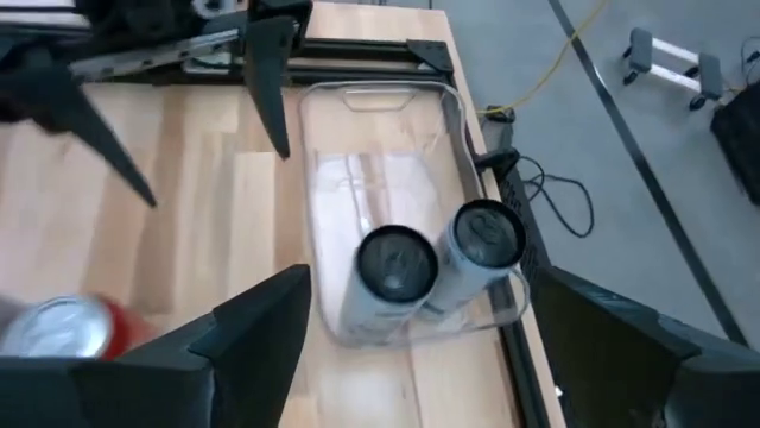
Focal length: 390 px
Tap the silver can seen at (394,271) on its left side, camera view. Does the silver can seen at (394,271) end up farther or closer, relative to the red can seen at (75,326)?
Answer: farther
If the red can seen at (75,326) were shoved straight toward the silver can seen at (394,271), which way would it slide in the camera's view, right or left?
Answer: right
